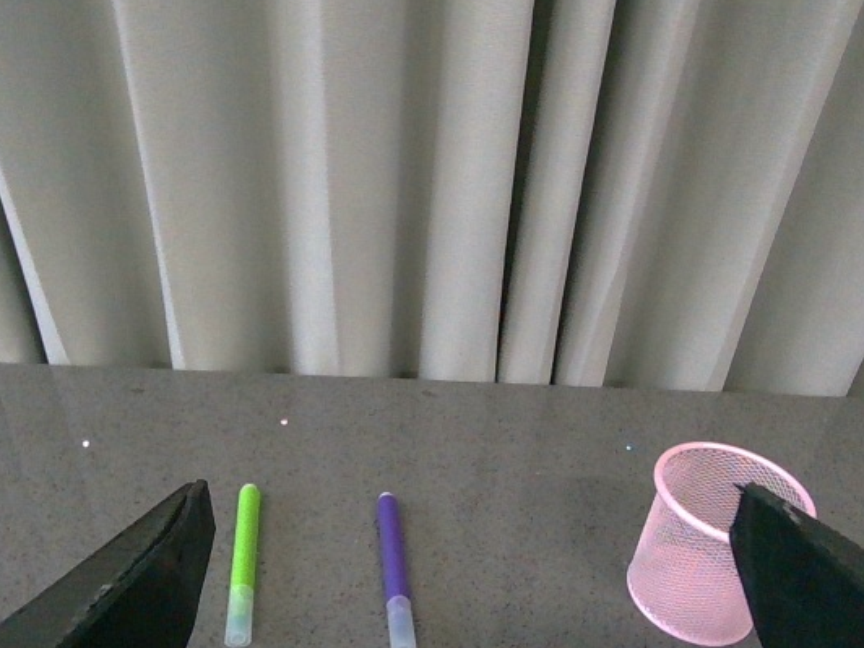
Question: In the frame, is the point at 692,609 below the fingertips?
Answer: yes

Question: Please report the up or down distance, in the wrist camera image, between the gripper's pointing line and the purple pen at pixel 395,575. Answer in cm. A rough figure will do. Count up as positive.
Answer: -26

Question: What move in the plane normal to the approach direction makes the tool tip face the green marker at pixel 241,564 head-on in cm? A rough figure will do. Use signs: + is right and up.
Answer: (-12, -26)

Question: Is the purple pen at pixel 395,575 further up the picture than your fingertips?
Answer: no

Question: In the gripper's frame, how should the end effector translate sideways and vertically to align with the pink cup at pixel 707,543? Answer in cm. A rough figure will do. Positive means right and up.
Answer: (16, -19)

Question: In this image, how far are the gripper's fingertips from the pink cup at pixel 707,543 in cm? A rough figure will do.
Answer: 32

